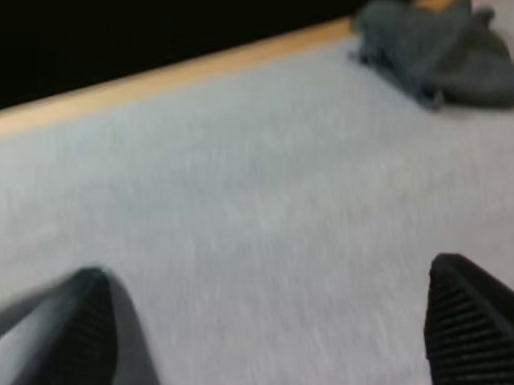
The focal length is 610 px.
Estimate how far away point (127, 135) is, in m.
0.730
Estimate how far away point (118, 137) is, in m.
0.728
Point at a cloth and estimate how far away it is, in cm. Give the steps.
Position in the image: (442, 56)
Endpoints: (360, 51), (508, 51)
Span in the image = 508 - 360 = 148 px
True span ≈ 17.7 cm
Depth = focal length * true span / span in the image = 610 * 17.7 / 148 = 73.0 cm
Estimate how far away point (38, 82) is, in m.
1.254
